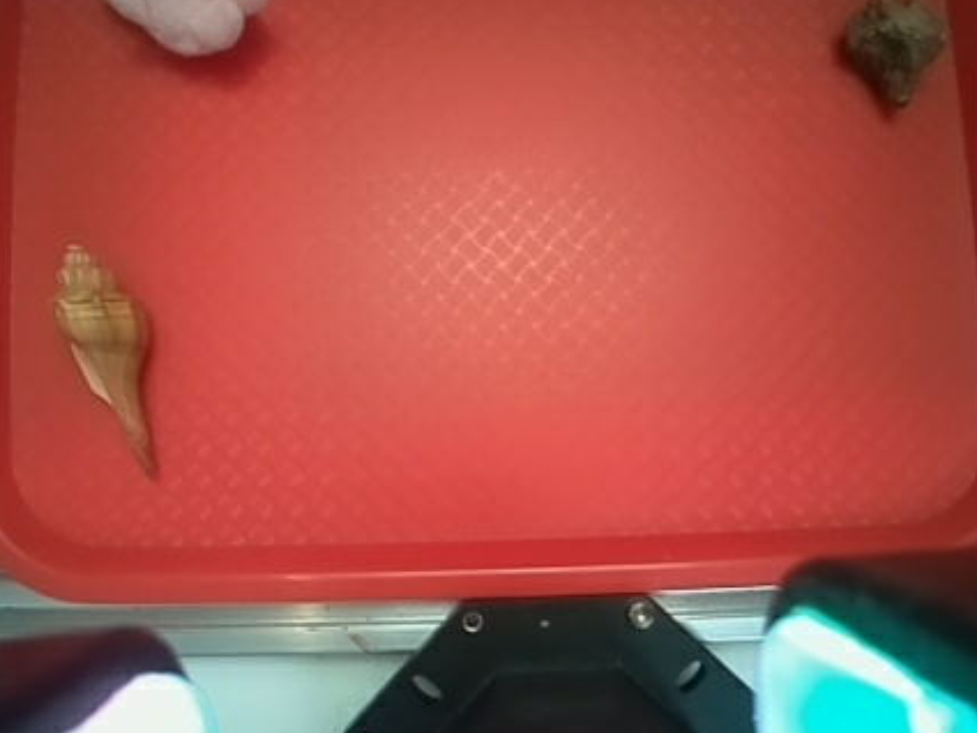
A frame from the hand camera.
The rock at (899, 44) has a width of 0.04 m.
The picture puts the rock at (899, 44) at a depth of 0.28 m.
